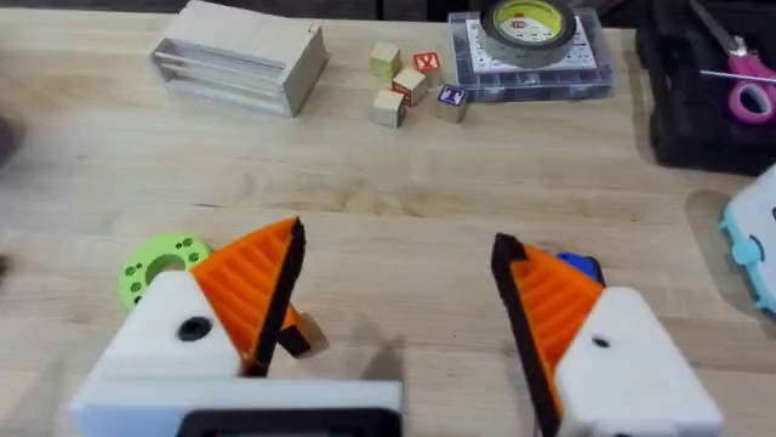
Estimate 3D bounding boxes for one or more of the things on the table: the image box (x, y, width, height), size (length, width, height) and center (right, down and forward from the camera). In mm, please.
- wooden letter block: [370, 90, 36, 37]; [37, 29, 31]; [1, -127, 524] mm
- wooden letter block: [435, 85, 33, 38]; [33, 30, 31]; [76, -133, 525] mm
- clear plastic organizer box: [449, 8, 166, 95]; [188, 132, 35]; [175, -201, 556] mm
- wooden letter block: [392, 68, 35, 39]; [34, 33, 31]; [26, -156, 539] mm
- wooden letter block: [412, 52, 29, 35]; [33, 30, 31]; [49, -183, 553] mm
- wooden letter block: [370, 42, 31, 41]; [35, 32, 31]; [-2, -199, 564] mm

